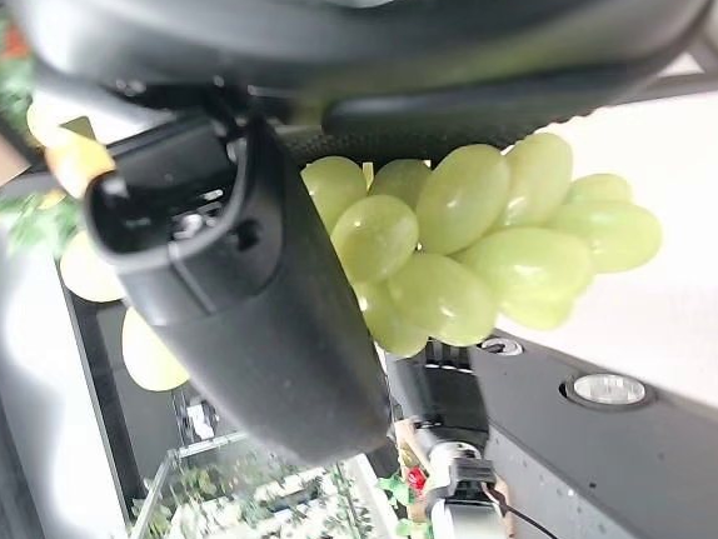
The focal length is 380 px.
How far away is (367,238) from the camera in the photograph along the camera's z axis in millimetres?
95

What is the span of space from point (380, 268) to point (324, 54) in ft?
0.184

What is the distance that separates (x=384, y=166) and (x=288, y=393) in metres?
0.070

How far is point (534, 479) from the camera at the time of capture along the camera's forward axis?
0.700 meters

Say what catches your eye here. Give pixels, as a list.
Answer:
- green grapes (474, 250)

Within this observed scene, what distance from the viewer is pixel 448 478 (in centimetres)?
36.7

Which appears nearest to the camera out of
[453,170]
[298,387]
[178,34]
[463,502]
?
[178,34]

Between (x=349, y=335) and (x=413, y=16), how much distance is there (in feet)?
0.177

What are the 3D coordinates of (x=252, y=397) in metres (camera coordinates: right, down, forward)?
(-0.020, 0.023, 0.067)

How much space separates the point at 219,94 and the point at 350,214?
49 mm

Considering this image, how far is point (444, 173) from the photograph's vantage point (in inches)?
3.89

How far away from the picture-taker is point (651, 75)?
0.208ft

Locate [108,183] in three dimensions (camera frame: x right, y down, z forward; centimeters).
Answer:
(-3.7, -1.3, 5.5)

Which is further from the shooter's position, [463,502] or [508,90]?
[463,502]

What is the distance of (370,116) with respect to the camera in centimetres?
6.3

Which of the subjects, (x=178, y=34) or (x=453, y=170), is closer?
(x=178, y=34)

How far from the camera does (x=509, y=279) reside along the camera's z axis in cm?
9.9

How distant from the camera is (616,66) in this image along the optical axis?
5.8 centimetres
